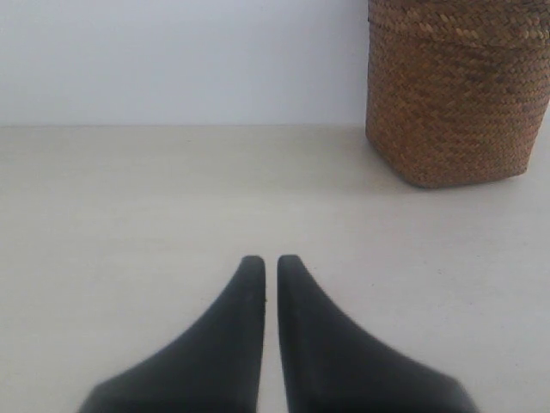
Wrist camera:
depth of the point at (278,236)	43.2cm.
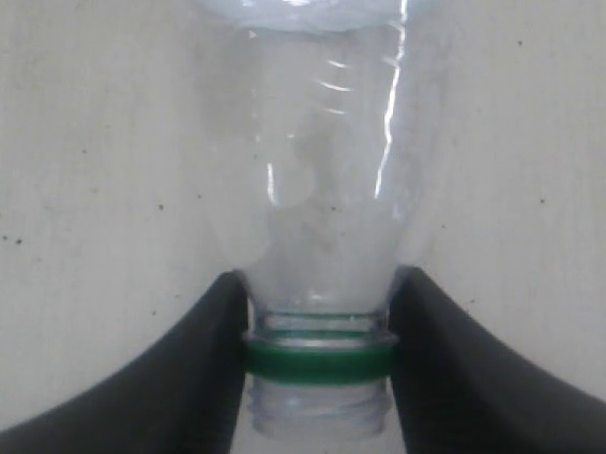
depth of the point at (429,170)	14.7cm.
